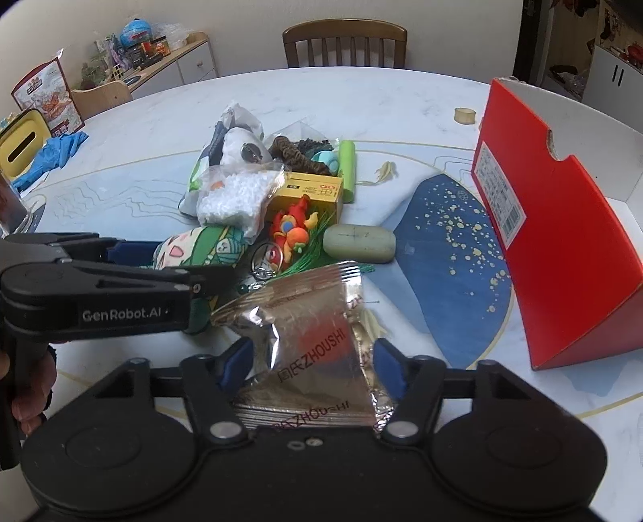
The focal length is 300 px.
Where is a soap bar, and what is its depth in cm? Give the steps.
Location: (360, 243)
Opposite edges: (322, 240), (395, 246)
Size in pixels = sqrt((395 - 322)^2 + (246 - 240)^2) = 73 px
True size ≈ 5.1 cm
Distance from the camera = focal length * true size / size in pixels = 300 * 5.1 / 73 = 21.0 cm
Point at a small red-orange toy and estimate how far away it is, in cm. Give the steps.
Location: (289, 229)
Opposite edges: (272, 268), (308, 196)
Size in pixels = sqrt((308 - 272)^2 + (268 - 196)^2) = 80 px
True size ≈ 5.7 cm
Distance from the camera = focal length * true size / size in pixels = 300 * 5.7 / 80 = 21.4 cm
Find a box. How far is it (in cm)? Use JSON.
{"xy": [557, 169], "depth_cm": 12.7}
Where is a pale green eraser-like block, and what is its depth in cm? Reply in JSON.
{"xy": [347, 147], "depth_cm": 27.5}
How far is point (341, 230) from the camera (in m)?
0.21
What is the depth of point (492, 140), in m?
0.21
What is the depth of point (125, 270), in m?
0.12
